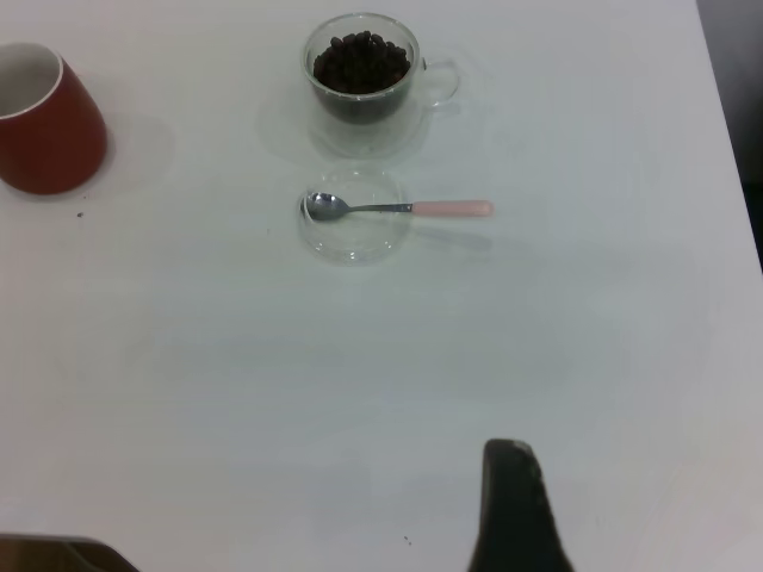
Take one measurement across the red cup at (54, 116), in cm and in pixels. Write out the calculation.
Real span ≈ 10.4 cm
Opposite edges: (54, 51), (54, 194)
Apparent span = 194 − 51 = 143 px
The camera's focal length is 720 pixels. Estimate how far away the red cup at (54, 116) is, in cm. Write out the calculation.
Distance = focal length × real span / apparent span = 720 × 10.4 / 143 = 52.4 cm
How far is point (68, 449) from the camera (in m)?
0.472
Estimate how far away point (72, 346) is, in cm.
50.8
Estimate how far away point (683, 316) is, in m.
0.508
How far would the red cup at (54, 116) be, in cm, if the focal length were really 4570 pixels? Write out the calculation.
Distance = focal length × real span / apparent span = 4570 × 10.4 / 143 = 332.4 cm
